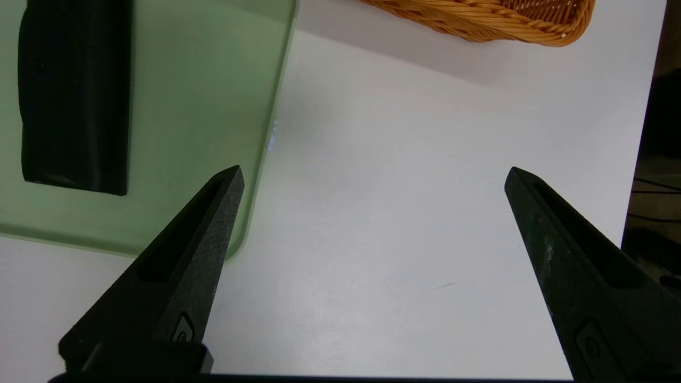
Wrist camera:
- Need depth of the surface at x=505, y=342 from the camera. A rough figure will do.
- ~35 centimetres
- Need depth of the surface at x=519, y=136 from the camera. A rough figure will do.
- ~36 centimetres
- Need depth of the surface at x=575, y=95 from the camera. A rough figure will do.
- ~38 centimetres
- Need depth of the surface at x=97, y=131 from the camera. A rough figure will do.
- ~25 centimetres
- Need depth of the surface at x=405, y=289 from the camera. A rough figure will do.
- ~33 centimetres
